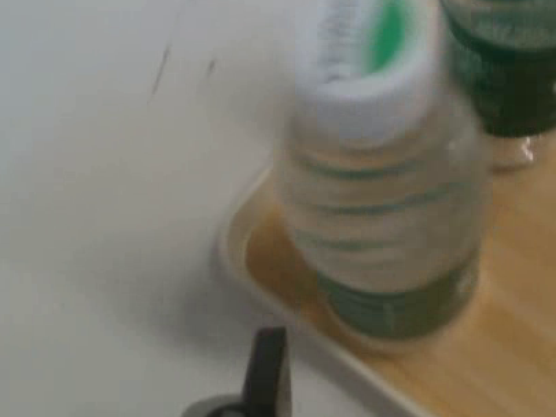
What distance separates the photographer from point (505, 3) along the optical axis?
250 millimetres

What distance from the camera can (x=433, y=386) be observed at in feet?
1.06

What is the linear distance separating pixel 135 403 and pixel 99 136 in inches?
4.87

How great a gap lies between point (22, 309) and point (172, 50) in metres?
0.14

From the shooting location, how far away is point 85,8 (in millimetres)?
411

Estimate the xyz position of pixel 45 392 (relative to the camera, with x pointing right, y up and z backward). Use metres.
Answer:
(-0.095, -0.076, -0.347)

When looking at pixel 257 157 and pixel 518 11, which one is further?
pixel 257 157

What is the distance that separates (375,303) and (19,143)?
0.655ft

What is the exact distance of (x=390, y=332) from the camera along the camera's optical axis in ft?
0.99

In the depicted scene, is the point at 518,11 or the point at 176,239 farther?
the point at 176,239

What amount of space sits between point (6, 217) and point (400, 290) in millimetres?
198

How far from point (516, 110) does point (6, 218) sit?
22.6cm

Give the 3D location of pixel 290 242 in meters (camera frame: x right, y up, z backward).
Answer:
(0.005, -0.014, -0.352)

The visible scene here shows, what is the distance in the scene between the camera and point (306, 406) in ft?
1.08

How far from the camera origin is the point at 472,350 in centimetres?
32.5

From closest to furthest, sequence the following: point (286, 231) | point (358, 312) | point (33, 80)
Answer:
point (358, 312)
point (286, 231)
point (33, 80)

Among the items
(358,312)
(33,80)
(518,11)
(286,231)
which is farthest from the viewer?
(33,80)

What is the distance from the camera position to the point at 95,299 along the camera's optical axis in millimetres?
358

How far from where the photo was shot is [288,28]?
15.44 inches

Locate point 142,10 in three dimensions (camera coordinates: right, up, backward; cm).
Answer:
(-6.6, 9.6, -40.7)

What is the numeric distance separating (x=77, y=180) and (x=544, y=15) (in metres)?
0.22

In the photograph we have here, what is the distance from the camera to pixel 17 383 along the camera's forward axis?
351 mm
